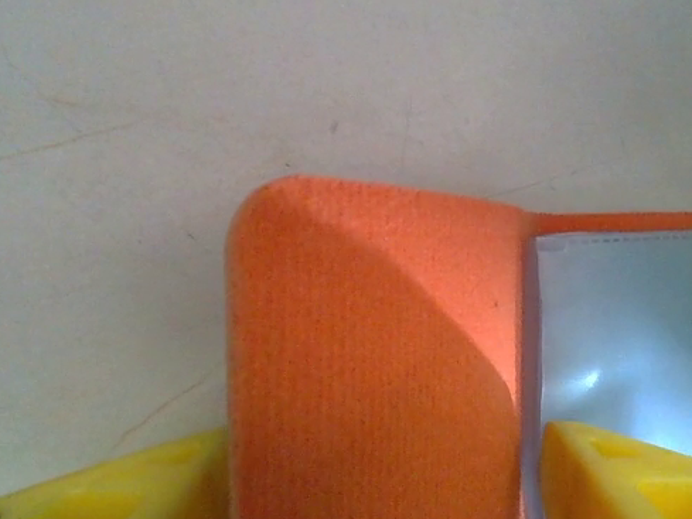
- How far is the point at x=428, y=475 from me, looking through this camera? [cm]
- approx. 8.3 centimetres
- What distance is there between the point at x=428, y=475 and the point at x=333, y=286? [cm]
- approx. 3.2 centimetres
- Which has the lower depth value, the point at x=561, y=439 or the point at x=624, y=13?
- the point at x=561, y=439
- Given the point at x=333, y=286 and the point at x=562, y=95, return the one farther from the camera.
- the point at x=562, y=95
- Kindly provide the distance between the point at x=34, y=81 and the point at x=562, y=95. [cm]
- approx. 9.6 centimetres
